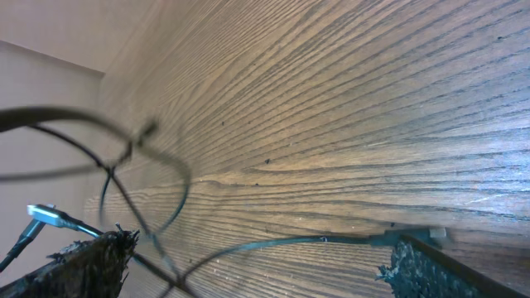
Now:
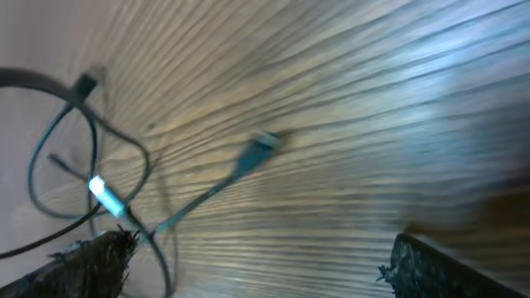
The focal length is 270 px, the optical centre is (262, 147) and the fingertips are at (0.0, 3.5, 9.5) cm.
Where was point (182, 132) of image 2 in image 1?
[304, 176]
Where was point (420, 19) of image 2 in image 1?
out of view
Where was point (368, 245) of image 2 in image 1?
out of view
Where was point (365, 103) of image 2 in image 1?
out of view
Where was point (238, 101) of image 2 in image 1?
[380, 163]
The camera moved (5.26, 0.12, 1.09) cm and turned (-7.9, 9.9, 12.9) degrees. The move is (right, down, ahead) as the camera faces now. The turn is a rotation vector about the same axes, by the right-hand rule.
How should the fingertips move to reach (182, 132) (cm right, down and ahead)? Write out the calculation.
Match in image 1: (304, 176)
Lens distortion: small
Corrected for the turn = (304, 176) rotated by (7.9, -9.9, -12.9) degrees = (258, 134)
Parallax in x = 258 − 182 = 76 px
Pixels from centre = 258 − 262 = -4 px
Depth = (focal length × move right − pixels from centre × move ahead) ÷ parallax = (270 × 5.26 − (-4) × 1.09) ÷ 76 = (1420.2 − (-4.36)) ÷ 76 = 1424.56 ÷ 76 = 18.7 cm
Right of the camera = (x − centre x) × depth ÷ focal length = (182 − 262) × 18.7 ÷ 270 = -5.5 cm
Down from the camera = (y − centre y) × depth ÷ focal length = (132 − 147) × 18.7 ÷ 270 = -1.0 cm
From the fingertips = (right, down, depth) − fingertips = (-5.5, -1.0, 18.7) − (0.0, 3.5, 9.5) = (-5.5, -4.5, 9.2) cm
Would closing now pinch that exact spot? no
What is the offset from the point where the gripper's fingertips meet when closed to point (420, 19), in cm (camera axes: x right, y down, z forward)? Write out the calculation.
Match in image 1: out of view, so can't triangulate
Depth by eye ≈ 9.4 cm
Right of the camera = (x − centre x) × depth ÷ focal length = (420 − 262) × 9.4 ÷ 270 = 5.5 cm
Down from the camera = (y − centre y) × depth ÷ focal length = (19 − 147) × 9.4 ÷ 270 = -4.5 cm
From the fingertips = (right, down, depth) − fingertips = (5.5, -4.5, 9.4) − (0.0, 3.5, 9.5) = (5.5, -8.0, -0.1) cm
Would closing now pinch that exact spot? no
